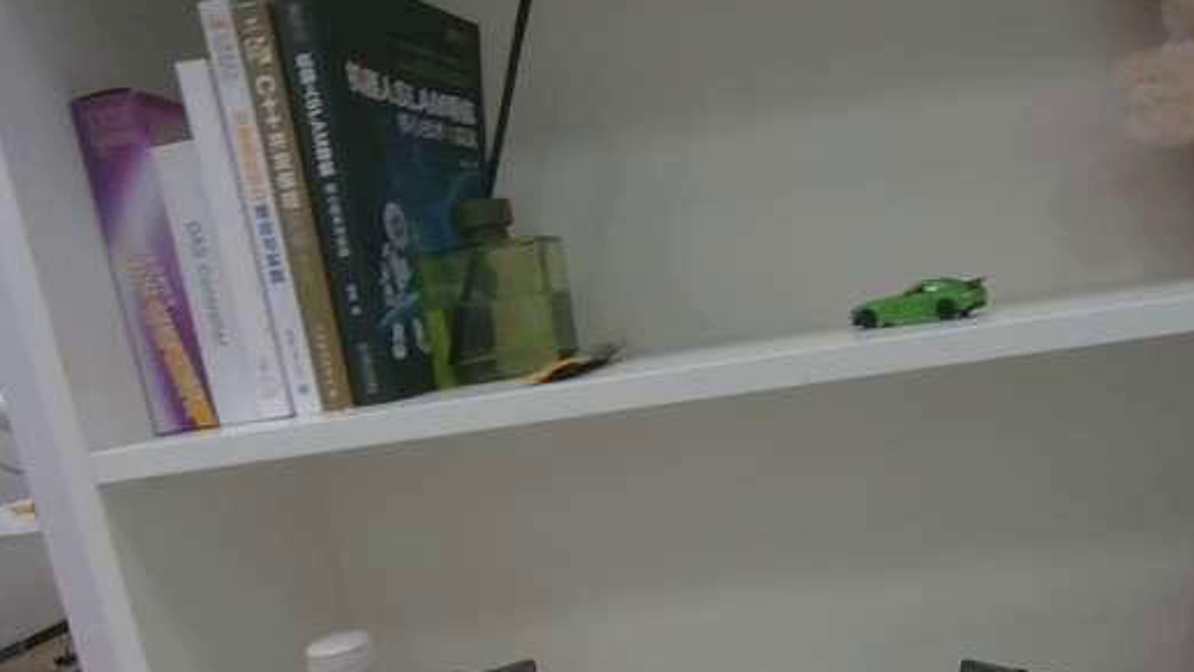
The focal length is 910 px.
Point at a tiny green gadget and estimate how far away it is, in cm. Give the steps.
Location: (920, 303)
Edges: (852, 311), (987, 293)
Size in the image = √((987 − 852)² + (311 − 293)²) = 136 px
True size ≈ 8.1 cm
Distance = focal length × true size / size in the image = 910 × 8.1 / 136 = 54.2 cm
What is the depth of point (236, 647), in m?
0.626
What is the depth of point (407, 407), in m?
0.500
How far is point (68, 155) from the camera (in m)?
0.528
